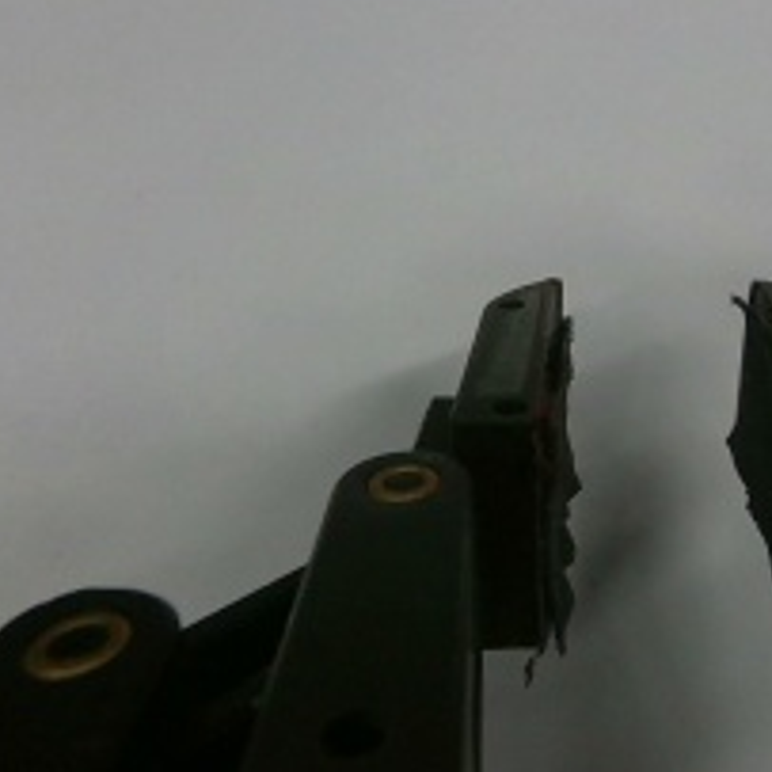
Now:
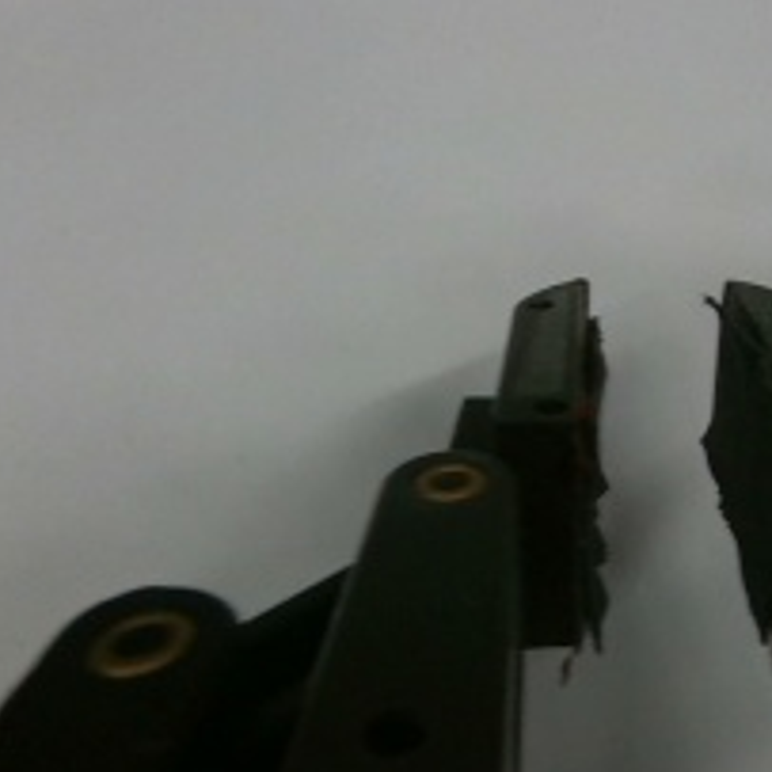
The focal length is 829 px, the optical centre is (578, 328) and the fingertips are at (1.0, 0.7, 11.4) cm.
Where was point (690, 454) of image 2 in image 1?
[713, 454]
